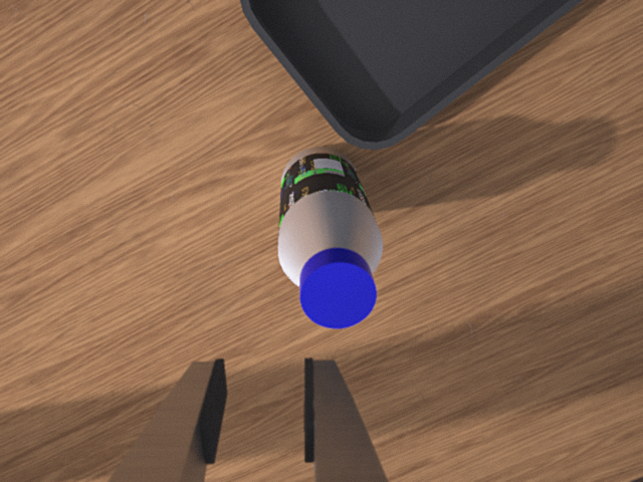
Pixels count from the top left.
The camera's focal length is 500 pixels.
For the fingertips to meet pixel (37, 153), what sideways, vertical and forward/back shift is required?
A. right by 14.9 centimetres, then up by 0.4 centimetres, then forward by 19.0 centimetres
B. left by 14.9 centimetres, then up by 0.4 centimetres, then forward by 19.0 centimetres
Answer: B
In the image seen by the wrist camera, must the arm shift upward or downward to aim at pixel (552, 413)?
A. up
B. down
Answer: B
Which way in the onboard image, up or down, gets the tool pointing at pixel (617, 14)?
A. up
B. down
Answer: A
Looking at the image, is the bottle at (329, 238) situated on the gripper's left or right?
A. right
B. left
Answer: A
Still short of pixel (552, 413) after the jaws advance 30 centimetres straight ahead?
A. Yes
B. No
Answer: B
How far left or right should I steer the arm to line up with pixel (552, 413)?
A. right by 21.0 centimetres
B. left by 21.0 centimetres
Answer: A
